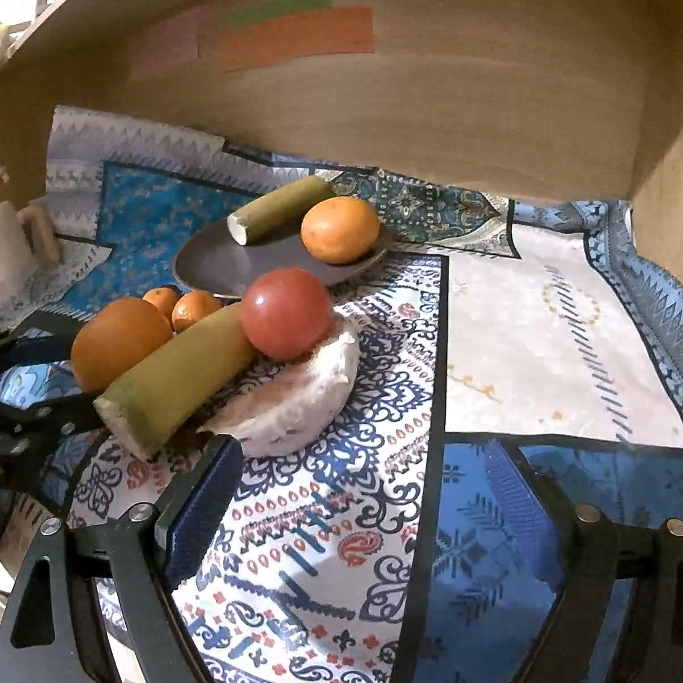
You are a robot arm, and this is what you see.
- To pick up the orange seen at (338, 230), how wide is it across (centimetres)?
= 6
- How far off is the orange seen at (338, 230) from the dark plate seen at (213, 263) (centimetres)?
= 12
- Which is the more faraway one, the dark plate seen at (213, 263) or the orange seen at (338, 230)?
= dark plate
